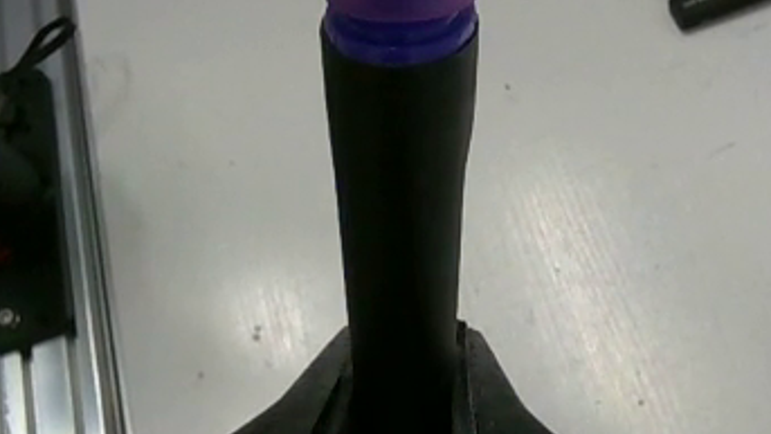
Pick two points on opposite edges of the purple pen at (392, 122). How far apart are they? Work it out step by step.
True span ≈ 1.5 cm
Edges: (330, 123), (469, 122)
Span in pixels = √((469 - 330)² + (123 - 122)²) = 139 px
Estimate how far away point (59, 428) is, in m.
0.517
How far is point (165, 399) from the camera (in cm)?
51.7
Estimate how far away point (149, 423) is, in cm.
51.3
